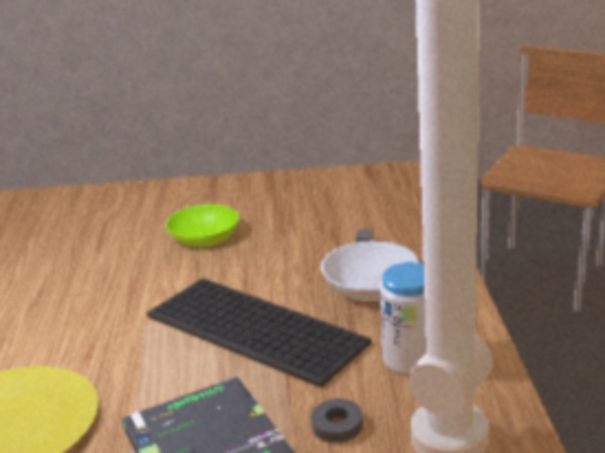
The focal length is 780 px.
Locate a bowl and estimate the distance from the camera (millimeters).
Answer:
(361, 267), 1391 millimeters

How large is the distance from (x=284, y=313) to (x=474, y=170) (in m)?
0.549

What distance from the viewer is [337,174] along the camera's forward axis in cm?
180.2

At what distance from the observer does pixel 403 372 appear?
111.8cm

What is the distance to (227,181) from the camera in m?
1.808

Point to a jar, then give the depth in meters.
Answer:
(403,315), 1.072 meters

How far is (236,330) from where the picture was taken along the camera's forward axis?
123.6cm

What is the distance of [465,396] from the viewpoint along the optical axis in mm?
885

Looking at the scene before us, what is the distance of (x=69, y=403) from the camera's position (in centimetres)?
112.3

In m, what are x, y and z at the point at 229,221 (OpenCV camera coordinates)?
(-0.140, -0.007, 1.581)

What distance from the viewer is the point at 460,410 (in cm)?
89.5

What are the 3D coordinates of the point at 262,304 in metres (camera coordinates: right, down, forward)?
(-0.064, 0.131, 1.299)

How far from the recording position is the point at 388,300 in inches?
42.39
